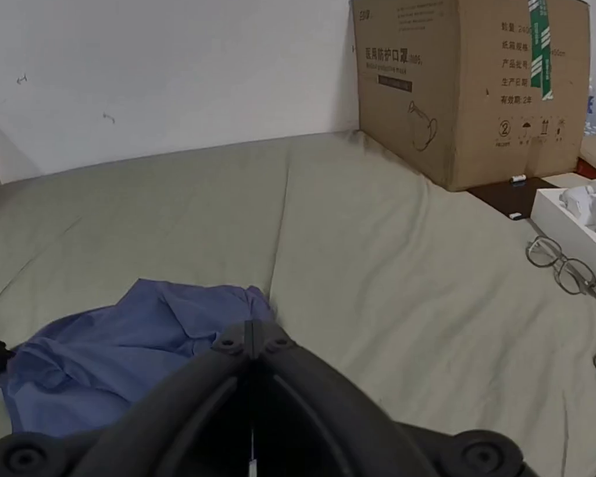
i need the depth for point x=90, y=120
973 millimeters.

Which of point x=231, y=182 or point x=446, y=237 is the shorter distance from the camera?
Point x=446, y=237.

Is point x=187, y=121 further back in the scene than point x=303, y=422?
Yes.

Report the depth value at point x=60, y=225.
646 millimeters.

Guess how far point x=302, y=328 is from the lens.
406 millimeters.

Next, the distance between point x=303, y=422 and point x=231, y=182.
774 millimeters.

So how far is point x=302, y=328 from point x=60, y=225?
626 millimeters.

